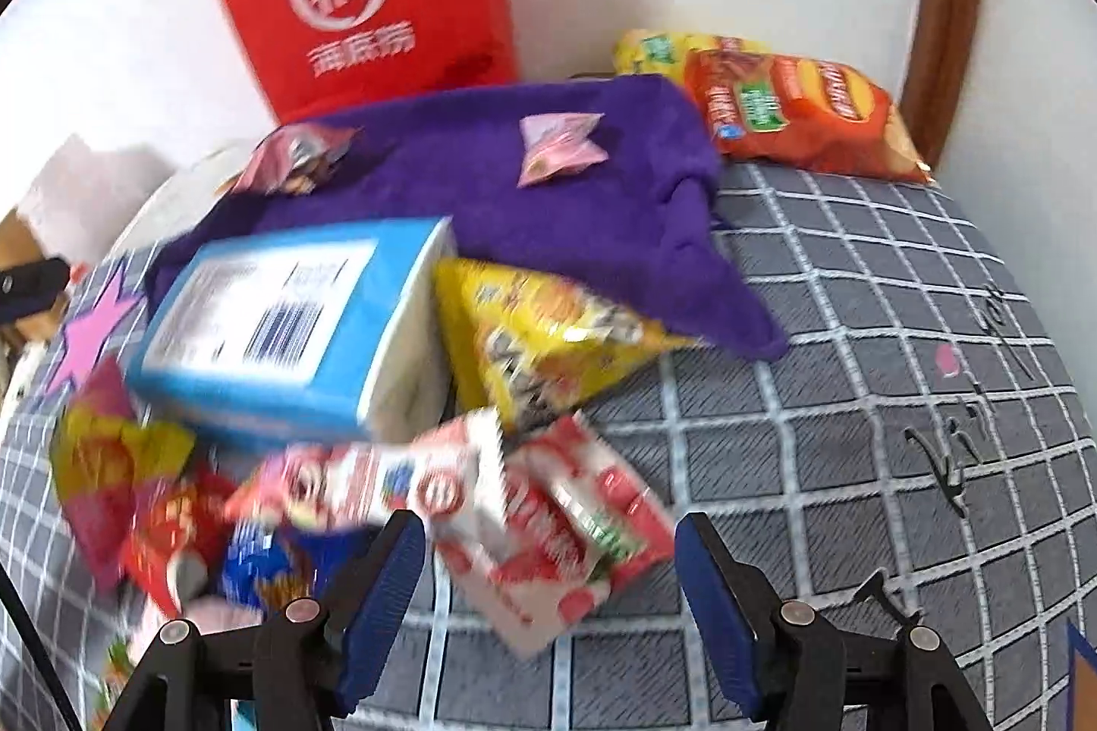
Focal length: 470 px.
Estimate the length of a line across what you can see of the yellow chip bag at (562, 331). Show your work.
Real span ≈ 5.3 cm
Edge pixels: (546, 422), (571, 281)
Apparent span = √((571 - 546)² + (422 - 281)²) = 143 px
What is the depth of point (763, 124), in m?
0.25
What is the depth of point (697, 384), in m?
0.19
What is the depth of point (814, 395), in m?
0.17
